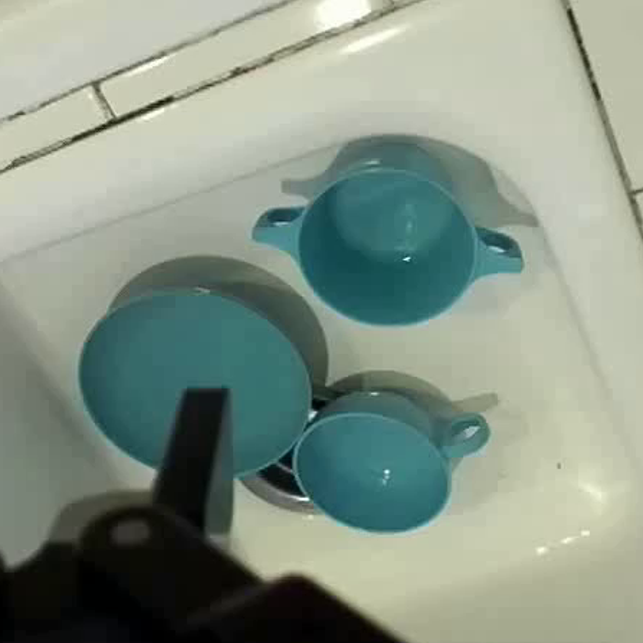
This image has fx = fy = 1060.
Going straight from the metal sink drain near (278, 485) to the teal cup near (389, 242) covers 226 mm.
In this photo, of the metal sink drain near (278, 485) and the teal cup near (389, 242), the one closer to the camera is the teal cup.
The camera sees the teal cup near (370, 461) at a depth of 711 mm.
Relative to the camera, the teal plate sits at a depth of 683 mm.
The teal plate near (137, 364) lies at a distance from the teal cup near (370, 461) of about 169 mm.
